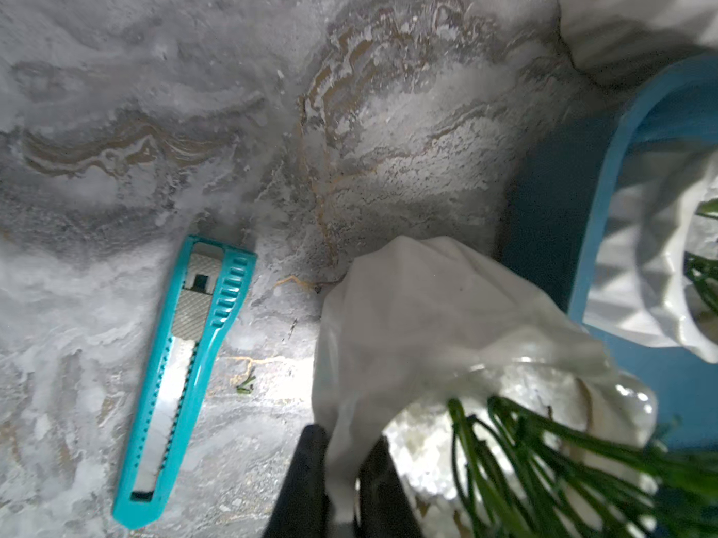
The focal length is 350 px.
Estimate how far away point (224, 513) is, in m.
0.189
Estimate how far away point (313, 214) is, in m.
0.175
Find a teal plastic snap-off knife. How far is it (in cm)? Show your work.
Pixel: (215, 267)
Endpoints: (129, 529), (222, 243)
Size in the image = sqrt((222 - 129)^2 + (529 - 243)^2) = 301 px
Physical size: about 14.1 cm
Distance from the camera = focal length * physical size / size in the image = 350 * 14.1 / 301 = 16.4 cm
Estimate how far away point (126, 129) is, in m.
0.151
